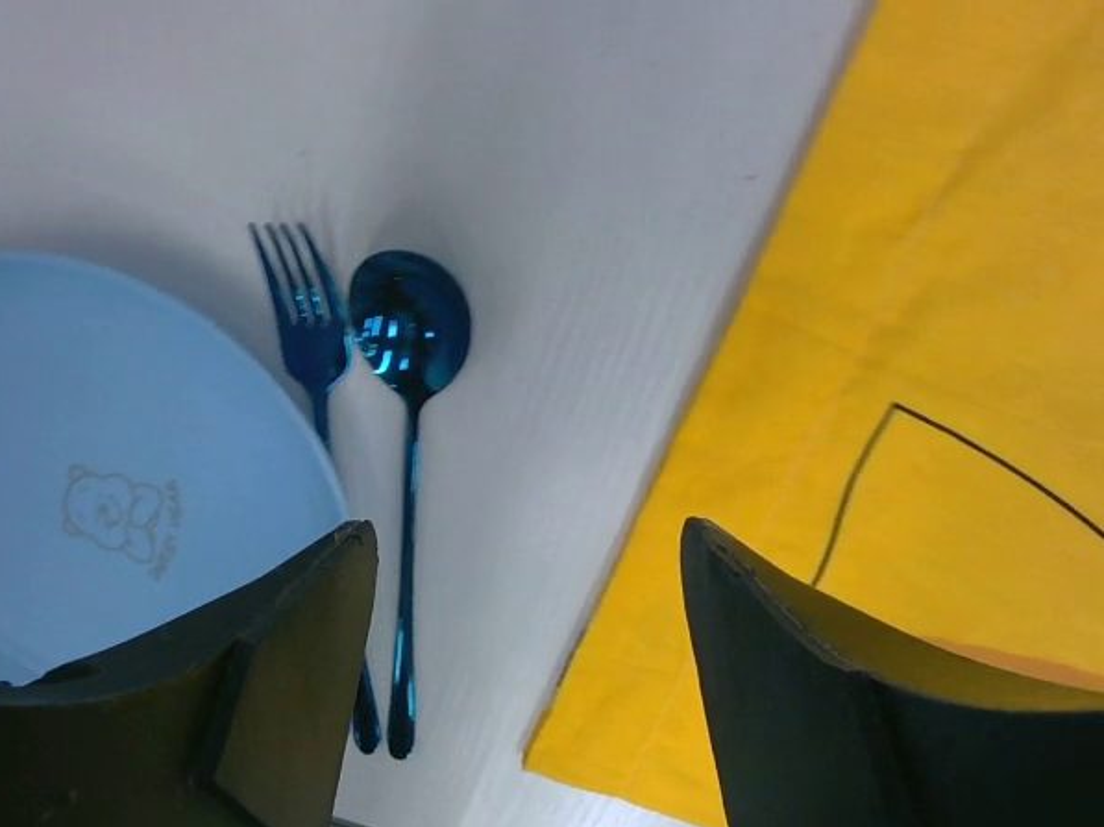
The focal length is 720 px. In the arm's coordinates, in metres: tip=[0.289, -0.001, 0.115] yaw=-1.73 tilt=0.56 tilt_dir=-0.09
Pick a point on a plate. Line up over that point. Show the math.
Plate: at (87, 481)
Going straight down, the gripper lands at: (542, 409)
Error right in the picture ≈ -0.170 m
Error up in the picture ≈ -0.029 m
Picture right, in the arm's axes = (cos(yaw), sin(yaw)) = (cos(-1.73), sin(-1.73)) = (-0.159, -0.987)
Picture up, in the arm's axes = (-sin(yaw), cos(yaw)) = (0.987, -0.159)
Move = error right × picture right + error up × picture up = -0.170 × (-0.159, -0.987) + (-0.029) × (0.987, -0.159) = (-0.002, 0.172) m
New position = tip + move = (0.289, -0.001) + (-0.002, 0.172) = (0.287, 0.171) m
Length of the move = √((-0.002)² + 0.172²) = 0.172 m
Lined up before moving (within 0.02 m)? 0.172 ≥ 0.02, so no
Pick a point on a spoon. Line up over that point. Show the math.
Spoon: at (409, 352)
Going straight down, the gripper lands at: (542, 409)
Error right in the picture ≈ -0.042 m
Error up in the picture ≈ 0.023 m
Picture right, in the arm's axes = (cos(yaw), sin(yaw)) = (cos(-1.73), sin(-1.73)) = (-0.159, -0.987)
Picture up, in the arm's axes = (-sin(yaw), cos(yaw)) = (0.987, -0.159)
Move = error right × picture right + error up × picture up = -0.042 × (-0.159, -0.987) + 0.023 × (0.987, -0.159) = (0.029, 0.038) m
New position = tip + move = (0.289, -0.001) + (0.029, 0.038) = (0.318, 0.037) m
Length of the move = √(0.029² + 0.038²) = 0.048 m
Lined up before moving (within 0.02 m)? 0.048 ≥ 0.02, so no
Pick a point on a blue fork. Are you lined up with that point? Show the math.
Blue fork: at (309, 333)
Going straight down, the gripper lands at: (542, 409)
Error right in the picture ≈ -0.079 m
Error up in the picture ≈ 0.026 m
Picture right, in the arm's axes = (cos(yaw), sin(yaw)) = (cos(-1.73), sin(-1.73)) = (-0.159, -0.987)
Picture up, in the arm's axes = (-sin(yaw), cos(yaw)) = (0.987, -0.159)
Move = error right × picture right + error up × picture up = -0.079 × (-0.159, -0.987) + 0.026 × (0.987, -0.159) = (0.038, 0.074) m
New position = tip + move = (0.289, -0.001) + (0.038, 0.074) = (0.327, 0.073) m
Length of the move = √(0.038² + 0.074²) = 0.083 m
Lined up (within 0.02 m)? 0.083 ≥ 0.02, so no
